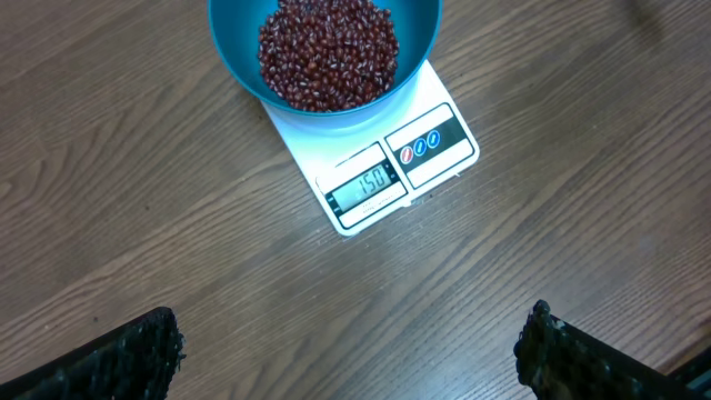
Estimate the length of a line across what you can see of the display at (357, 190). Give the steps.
True span ≈ 5.2 cm
Opposite edges: (338, 202), (386, 173)
Span in pixels = √((386 − 338)² + (202 − 173)²) = 56 px
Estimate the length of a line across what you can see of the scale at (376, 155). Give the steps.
True span ≈ 15.3 cm
Opposite edges: (303, 173), (448, 92)
Span in pixels = √((448 − 303)² + (173 − 92)²) = 166 px
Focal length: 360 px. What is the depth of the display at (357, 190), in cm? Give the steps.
Distance = focal length × true span ÷ span in pixels = 360 × 5.2 ÷ 56 = 33.4 cm
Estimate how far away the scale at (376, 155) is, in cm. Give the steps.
Distance = focal length × true span ÷ span in pixels = 360 × 15.3 ÷ 166 = 33.2 cm
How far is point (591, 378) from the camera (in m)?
0.071
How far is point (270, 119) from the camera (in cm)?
35.5
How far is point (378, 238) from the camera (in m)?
0.345
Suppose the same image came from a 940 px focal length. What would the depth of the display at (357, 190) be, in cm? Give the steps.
Distance = focal length × true span ÷ span in pixels = 940 × 5.2 ÷ 56 = 87.3 cm
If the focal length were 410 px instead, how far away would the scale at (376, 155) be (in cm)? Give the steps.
Distance = focal length × true span ÷ span in pixels = 410 × 15.3 ÷ 166 = 37.8 cm
